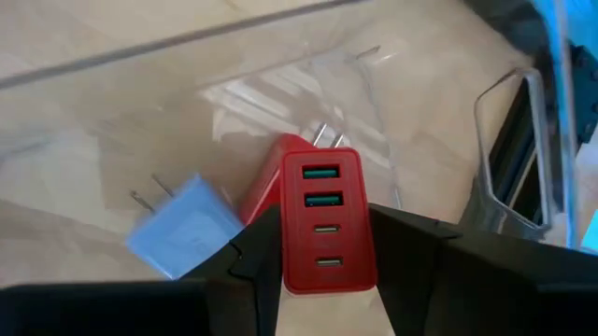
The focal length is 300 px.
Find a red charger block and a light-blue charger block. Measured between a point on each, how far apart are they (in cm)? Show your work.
Red charger block: pixel (320, 219), depth ~ 9.1 cm
Light-blue charger block: pixel (182, 237), depth ~ 14.9 cm
Offset across the image ~ 6.7 cm
Depth offset = 14.9 - 9.1 = 5.8 cm
Straight-line distance = sqrt(offset across the image**2 + depth offset**2) = sqrt(6.7**2 + 5.8**2) = 8.9 cm
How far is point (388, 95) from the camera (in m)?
0.215
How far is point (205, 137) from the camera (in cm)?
17.5
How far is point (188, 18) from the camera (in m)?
0.163
